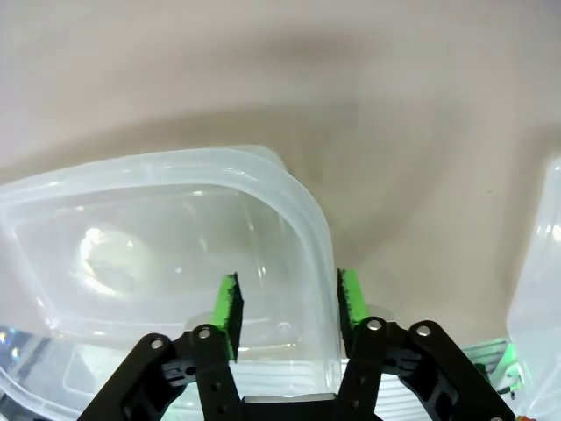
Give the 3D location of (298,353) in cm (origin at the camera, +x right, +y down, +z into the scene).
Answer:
(1.4, 11.1, 24.1)

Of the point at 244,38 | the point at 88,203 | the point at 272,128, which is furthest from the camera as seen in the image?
the point at 88,203

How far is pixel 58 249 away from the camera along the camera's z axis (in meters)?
0.223

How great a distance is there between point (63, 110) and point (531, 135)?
0.311m

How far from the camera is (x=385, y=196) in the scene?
7.31 inches

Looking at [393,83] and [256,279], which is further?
[256,279]

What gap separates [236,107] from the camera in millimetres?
167

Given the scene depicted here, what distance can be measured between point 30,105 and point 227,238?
0.177 meters

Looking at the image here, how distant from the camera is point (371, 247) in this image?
20.2 centimetres

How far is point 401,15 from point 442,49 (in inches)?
1.17

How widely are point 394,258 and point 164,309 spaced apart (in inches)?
6.94

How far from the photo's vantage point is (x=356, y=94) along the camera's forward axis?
160 millimetres

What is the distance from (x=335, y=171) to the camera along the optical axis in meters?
0.181

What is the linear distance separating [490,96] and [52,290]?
1.276ft

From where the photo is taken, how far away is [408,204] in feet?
0.613

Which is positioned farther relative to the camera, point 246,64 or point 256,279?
point 256,279

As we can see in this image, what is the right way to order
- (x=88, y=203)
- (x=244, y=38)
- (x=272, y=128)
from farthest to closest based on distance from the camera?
(x=88, y=203), (x=272, y=128), (x=244, y=38)

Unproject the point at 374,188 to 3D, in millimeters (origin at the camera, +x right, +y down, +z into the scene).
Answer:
(56, -17, 184)

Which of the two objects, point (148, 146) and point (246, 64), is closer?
point (246, 64)

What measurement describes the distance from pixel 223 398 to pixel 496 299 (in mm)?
244

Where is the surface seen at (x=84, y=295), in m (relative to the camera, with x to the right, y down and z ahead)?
(-0.177, 0.071, 0.243)

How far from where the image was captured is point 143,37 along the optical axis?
5.89 inches

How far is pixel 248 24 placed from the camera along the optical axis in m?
0.146
